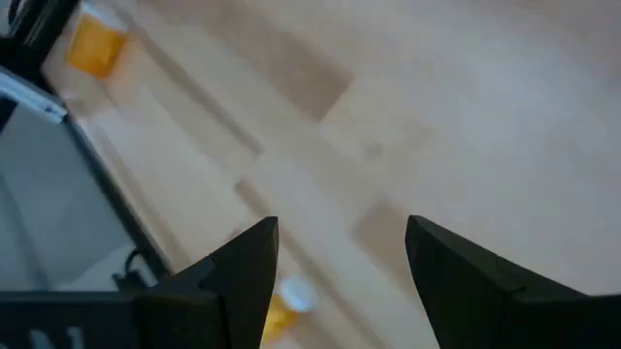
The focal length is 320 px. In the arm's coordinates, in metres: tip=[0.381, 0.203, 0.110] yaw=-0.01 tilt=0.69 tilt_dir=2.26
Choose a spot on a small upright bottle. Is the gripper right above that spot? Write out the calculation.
Small upright bottle: pixel (281, 309)
Going straight down, the gripper lands at: (411, 226)
Offset right in the image ~ -0.094 m
Offset up in the image ~ -0.062 m
Image right, in the arm's axes = (cos(yaw), sin(yaw)) = (cos(-0.01), sin(-0.01)) = (1.000, -0.010)
Image up, in the arm's axes = (-sin(yaw), cos(yaw)) = (0.010, 1.000)
Move = offset right * image right + offset up * image up = -0.094 * (1.000, -0.010) + (-0.062) * (0.010, 1.000) = (-0.095, -0.061) m
Target = tip + move = (0.381, 0.203) + (-0.095, -0.061) = (0.286, 0.142) m
Length of the move = sqrt((-0.095)**2 + (-0.061)**2) = 0.113 m
Lined up (within 0.02 m)? 0.113 >= 0.02, so no
